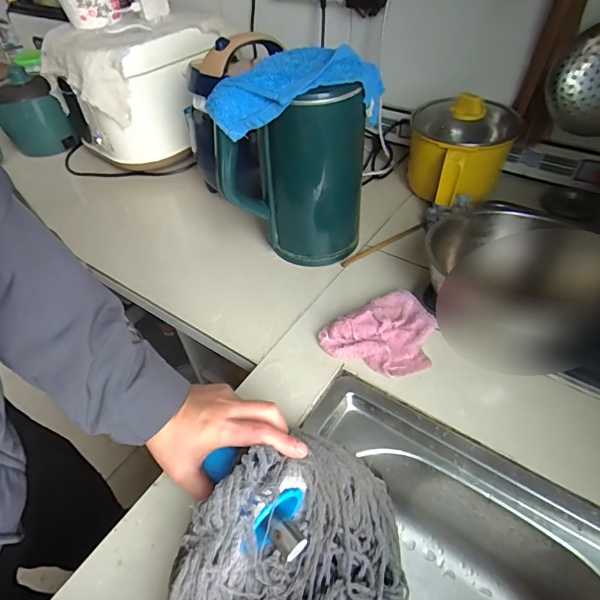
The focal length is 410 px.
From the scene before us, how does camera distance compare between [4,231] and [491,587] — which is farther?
[491,587]

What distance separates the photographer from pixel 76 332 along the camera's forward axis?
32.7 centimetres

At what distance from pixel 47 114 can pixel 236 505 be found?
2.976 ft

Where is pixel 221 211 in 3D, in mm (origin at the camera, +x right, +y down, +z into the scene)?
(-144, -162, 754)

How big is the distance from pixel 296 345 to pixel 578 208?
53.9 cm

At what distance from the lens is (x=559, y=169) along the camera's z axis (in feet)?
2.372

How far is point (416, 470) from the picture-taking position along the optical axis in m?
0.466

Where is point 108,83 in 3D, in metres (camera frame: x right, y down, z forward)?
(-0.318, -0.360, 0.680)

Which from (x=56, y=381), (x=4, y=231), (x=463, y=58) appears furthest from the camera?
(x=463, y=58)

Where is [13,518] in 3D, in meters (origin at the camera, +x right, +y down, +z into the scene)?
(-0.214, 0.164, 0.307)

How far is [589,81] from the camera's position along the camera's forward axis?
1.965ft

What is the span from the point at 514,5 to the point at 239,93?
537 millimetres

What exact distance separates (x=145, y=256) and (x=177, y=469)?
0.559 metres

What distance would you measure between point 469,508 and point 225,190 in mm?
480

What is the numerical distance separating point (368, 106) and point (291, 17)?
418mm

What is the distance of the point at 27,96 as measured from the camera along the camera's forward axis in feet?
2.803

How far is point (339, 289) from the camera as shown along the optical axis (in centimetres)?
59.4

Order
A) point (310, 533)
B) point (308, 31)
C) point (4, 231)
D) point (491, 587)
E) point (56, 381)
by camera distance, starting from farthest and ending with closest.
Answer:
point (308, 31)
point (491, 587)
point (310, 533)
point (56, 381)
point (4, 231)

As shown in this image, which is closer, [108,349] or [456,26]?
[108,349]

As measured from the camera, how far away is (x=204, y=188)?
0.783 m

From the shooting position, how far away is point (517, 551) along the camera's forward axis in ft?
1.465

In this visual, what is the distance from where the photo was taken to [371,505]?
0.430 meters

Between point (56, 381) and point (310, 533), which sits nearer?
point (56, 381)
